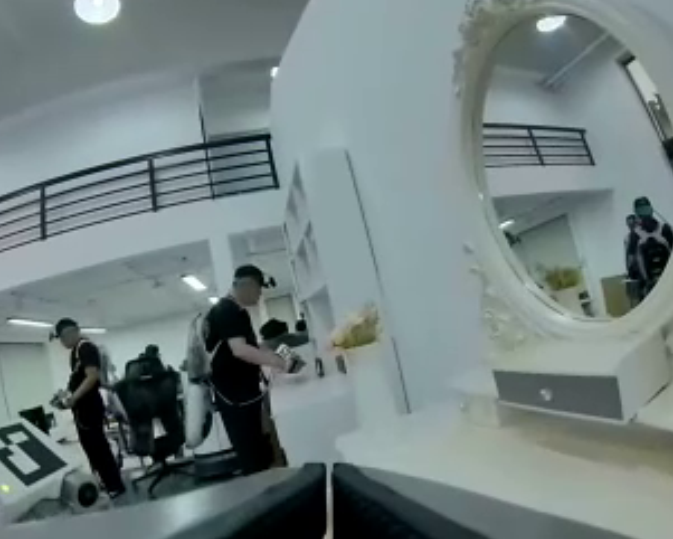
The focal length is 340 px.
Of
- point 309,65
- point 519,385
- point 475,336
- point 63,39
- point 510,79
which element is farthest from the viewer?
point 63,39

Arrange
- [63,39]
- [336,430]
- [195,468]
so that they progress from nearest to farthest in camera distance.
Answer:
[336,430] < [195,468] < [63,39]

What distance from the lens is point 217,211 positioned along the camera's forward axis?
380.8 centimetres

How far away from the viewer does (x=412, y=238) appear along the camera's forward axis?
3.983 ft

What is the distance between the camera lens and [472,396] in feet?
2.24

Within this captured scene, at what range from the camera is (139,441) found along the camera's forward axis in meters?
2.31

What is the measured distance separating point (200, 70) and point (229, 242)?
8.452 feet

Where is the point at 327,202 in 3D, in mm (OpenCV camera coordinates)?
(-42, -321, 1601)

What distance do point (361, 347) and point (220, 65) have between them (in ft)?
15.95

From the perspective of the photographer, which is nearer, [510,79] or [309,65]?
[510,79]

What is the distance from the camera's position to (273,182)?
4.05m

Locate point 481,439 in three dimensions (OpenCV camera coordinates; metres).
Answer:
(0.300, 0.342, 0.610)

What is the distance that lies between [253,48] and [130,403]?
4.60 m

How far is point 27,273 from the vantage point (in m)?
3.30

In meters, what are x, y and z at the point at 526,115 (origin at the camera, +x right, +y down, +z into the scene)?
(0.385, -0.318, 0.615)

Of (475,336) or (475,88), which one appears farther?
(475,336)

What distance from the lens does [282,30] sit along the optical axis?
13.712 feet

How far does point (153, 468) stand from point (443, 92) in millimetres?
3514

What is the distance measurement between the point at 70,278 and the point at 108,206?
103.2cm

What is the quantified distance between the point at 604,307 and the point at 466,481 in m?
0.38

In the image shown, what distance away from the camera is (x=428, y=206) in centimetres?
107.0

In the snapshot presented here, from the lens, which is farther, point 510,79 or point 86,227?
point 86,227

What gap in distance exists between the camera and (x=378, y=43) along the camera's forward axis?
3.667ft
